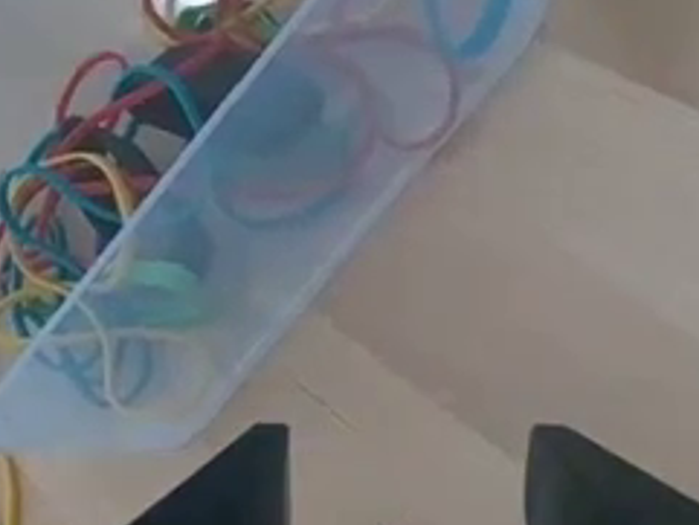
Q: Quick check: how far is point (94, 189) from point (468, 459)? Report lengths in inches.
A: 5.0 in.
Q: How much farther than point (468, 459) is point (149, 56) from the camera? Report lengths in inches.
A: 3.4 in.
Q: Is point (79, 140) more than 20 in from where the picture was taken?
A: No.
